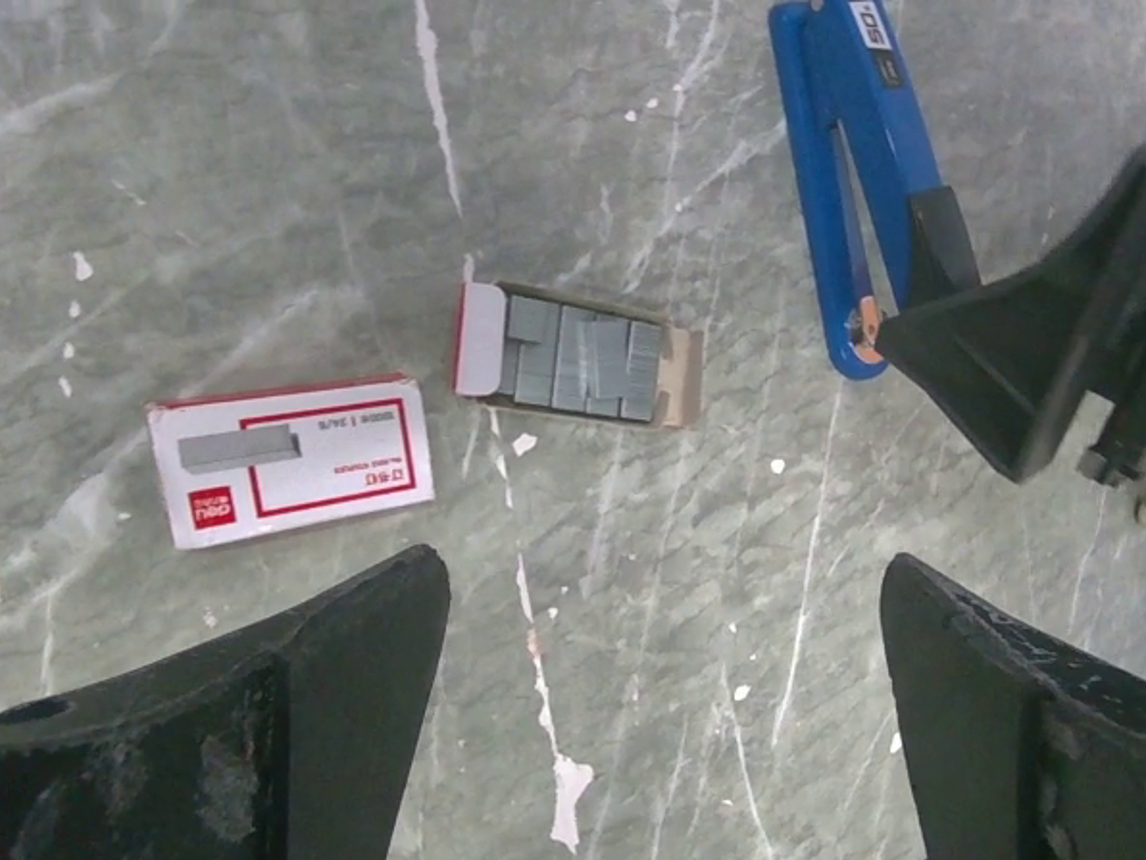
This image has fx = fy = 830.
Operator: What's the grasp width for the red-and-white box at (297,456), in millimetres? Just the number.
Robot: 38
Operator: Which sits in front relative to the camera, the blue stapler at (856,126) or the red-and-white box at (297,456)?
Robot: red-and-white box
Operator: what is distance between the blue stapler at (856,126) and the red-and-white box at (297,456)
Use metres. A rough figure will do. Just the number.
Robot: 0.23
